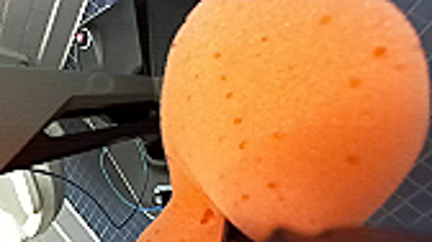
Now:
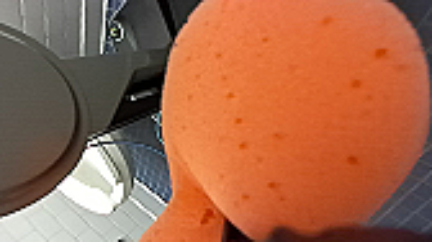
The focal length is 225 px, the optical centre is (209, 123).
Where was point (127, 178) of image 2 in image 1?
[50, 208]
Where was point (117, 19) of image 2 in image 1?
[86, 26]
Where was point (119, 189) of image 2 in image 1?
[36, 219]
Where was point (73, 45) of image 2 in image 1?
[34, 38]
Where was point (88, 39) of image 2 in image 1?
[53, 37]
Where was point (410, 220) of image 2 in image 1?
out of view
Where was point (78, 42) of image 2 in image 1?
[40, 37]
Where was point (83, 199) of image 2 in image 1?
out of view
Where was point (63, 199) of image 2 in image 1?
out of view
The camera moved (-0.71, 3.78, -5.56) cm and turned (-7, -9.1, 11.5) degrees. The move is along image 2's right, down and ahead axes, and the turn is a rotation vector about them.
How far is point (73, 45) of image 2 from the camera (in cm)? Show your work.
Match in image 1: (34, 38)
Lens distortion: small
Without the rotation = (34, 38) rotated by (7, 9.1, -11.5) degrees = (65, 48)
Shift in x = 65 − 73 = -8 px, too small to triangulate
Depth by eye ≈ 109.5 cm
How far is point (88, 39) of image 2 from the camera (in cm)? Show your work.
Match in image 1: (53, 37)
Lens distortion: small
Without the rotation = (53, 37) rotated by (7, 9.1, -11.5) degrees = (80, 43)
Shift in x = 80 − 88 = -8 px, too small to triangulate
Depth by eye ≈ 111.2 cm
